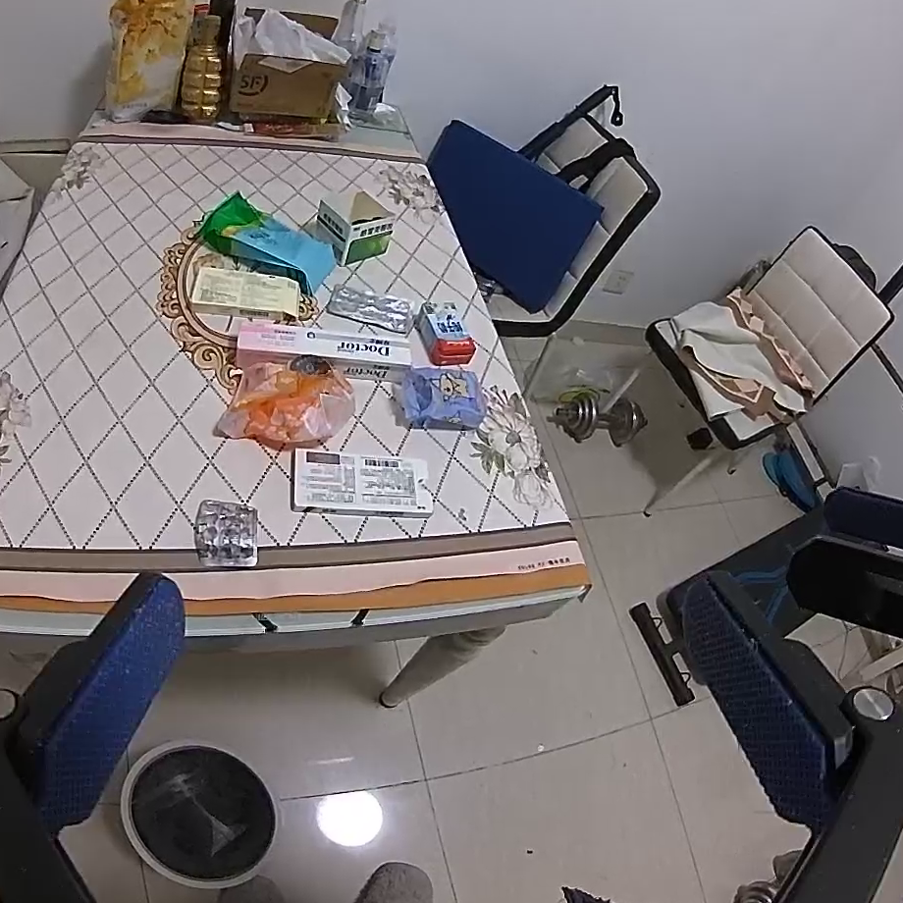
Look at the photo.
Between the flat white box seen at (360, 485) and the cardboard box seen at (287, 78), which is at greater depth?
cardboard box
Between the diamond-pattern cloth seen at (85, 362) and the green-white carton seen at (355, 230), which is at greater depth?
green-white carton
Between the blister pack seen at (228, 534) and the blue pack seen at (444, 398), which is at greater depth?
blue pack
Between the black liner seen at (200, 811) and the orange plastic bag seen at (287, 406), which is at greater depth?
black liner
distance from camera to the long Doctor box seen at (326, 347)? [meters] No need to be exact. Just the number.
0.70
